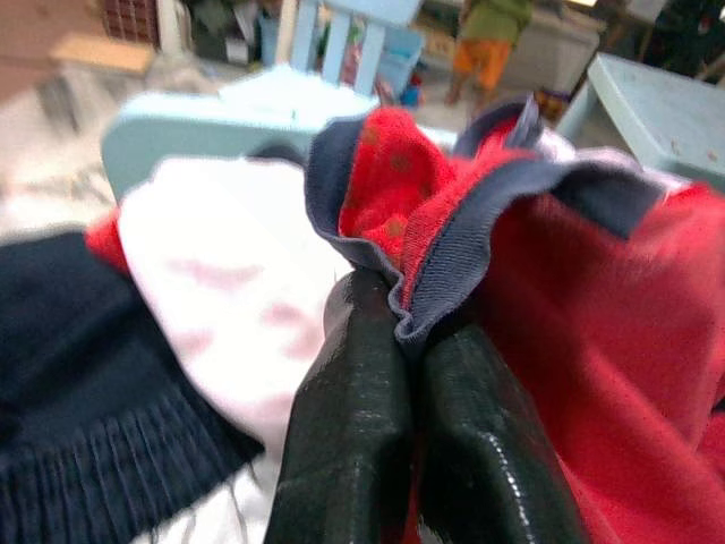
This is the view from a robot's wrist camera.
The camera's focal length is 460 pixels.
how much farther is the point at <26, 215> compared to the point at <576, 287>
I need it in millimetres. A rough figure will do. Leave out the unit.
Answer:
816
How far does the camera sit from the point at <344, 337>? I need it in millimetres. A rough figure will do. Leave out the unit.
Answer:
66
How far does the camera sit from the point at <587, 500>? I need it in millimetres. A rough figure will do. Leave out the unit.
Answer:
82
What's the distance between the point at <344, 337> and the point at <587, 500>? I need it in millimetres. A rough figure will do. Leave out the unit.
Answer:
55
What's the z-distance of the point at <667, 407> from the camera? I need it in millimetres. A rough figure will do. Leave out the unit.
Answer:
88
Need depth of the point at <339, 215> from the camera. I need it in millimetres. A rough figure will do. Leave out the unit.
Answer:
94
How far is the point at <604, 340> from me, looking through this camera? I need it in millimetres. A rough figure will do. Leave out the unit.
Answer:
88
